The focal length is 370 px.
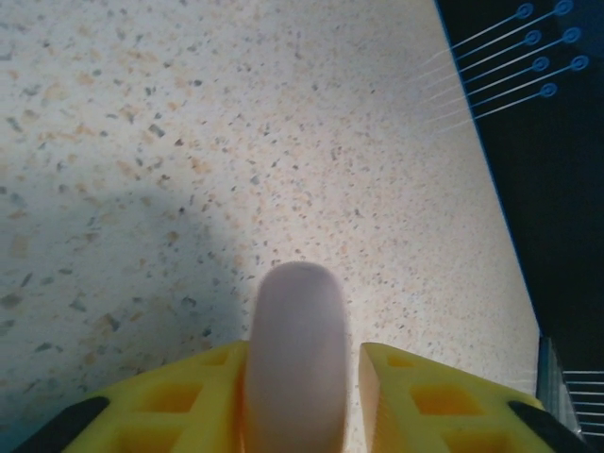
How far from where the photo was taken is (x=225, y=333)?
0.112m

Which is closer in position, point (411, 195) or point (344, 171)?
point (344, 171)

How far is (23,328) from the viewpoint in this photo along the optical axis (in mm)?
75

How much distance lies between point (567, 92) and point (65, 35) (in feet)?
1.919

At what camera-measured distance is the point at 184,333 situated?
0.334 feet

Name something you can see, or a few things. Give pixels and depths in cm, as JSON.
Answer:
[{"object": "pale pink round charging case", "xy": [294, 359], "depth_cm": 6.0}]

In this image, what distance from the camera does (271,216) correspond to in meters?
0.141

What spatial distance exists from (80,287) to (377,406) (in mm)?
70

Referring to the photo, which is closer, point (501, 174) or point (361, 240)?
point (361, 240)

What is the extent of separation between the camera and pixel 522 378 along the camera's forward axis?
0.382m

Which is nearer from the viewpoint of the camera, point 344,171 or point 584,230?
point 344,171

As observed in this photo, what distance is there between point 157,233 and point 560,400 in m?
0.632

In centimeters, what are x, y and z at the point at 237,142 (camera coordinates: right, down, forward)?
(-2.4, -3.1, 13.6)

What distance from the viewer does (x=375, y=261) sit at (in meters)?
0.196

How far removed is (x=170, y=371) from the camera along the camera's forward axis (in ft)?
0.230

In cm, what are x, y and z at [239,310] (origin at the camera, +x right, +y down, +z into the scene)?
(-2.0, 2.7, 11.8)

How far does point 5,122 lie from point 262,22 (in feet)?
0.395

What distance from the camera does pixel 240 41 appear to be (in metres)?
0.150
